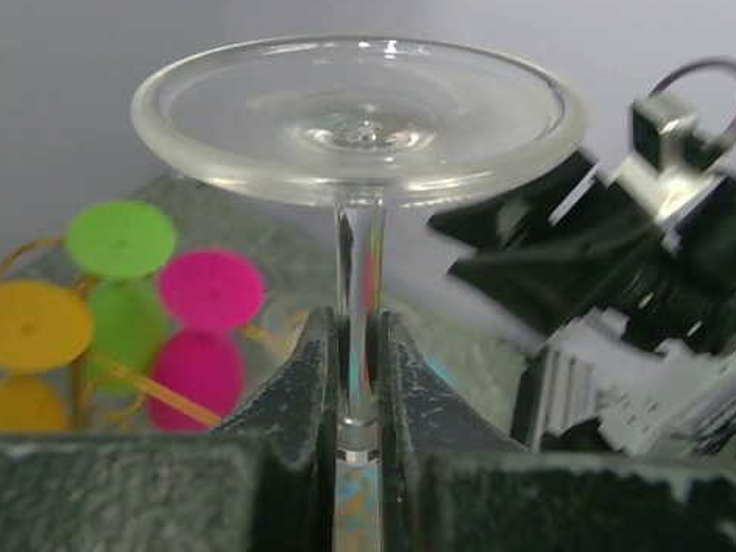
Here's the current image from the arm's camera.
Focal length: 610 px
Guess how far the spot at (418,304) is from the lens. In inches, please.
41.3
depth from camera for the spot at (605,390)
In inches, please.
41.3
Distance from the spot at (418,304) to the spot at (562,175) in inches?
25.7
Are the camera and the spot at (119,89) separated by more than 20 in? (Y/N)
Y
Could you work out the distance between the spot at (605,390) and the spot at (306,357) in inches?
40.9
What's the depth of the spot at (306,357) in this frame in inches?
4.6
Find the distance between the spot at (562,175) and the camera. In inches, please.
16.2
